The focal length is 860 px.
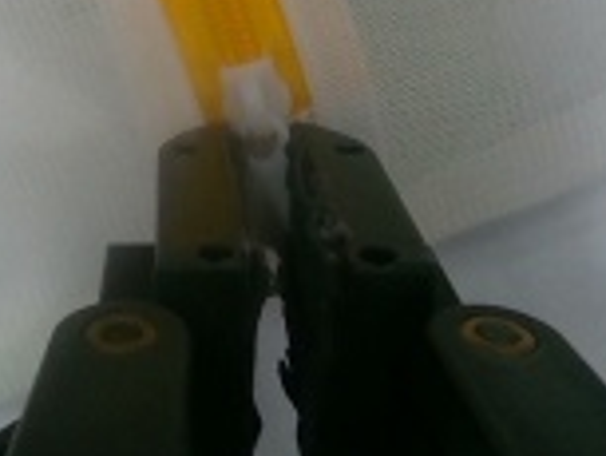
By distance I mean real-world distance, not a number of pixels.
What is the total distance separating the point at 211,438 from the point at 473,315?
0.03 meters

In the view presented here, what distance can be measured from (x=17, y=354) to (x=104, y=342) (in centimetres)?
5.0

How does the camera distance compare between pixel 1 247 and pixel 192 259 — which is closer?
pixel 192 259

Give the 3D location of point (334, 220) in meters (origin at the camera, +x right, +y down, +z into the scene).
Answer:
(0.003, -0.001, 0.084)

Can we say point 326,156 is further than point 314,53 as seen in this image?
No

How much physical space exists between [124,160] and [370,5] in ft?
0.15

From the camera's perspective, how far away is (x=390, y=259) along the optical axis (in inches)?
3.16

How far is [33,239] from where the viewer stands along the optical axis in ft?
0.37

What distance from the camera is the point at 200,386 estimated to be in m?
0.08

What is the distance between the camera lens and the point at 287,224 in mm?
103

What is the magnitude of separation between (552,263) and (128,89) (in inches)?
2.90

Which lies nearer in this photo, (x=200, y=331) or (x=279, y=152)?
(x=200, y=331)

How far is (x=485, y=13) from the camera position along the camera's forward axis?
136 mm

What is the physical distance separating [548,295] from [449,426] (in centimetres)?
7.8

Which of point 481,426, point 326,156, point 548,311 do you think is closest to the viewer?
point 481,426

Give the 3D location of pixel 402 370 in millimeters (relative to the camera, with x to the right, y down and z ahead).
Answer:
(8, 13, 81)

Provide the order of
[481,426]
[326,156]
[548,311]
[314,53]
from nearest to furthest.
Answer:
[481,426] → [326,156] → [314,53] → [548,311]

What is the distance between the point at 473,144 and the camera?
13.8 cm

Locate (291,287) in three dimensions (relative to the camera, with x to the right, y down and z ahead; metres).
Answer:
(-0.002, 0.006, 0.092)

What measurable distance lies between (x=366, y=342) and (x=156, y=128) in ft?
0.15

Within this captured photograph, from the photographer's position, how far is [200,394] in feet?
0.26

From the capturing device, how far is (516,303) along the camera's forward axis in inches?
5.61

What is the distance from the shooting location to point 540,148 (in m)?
0.14
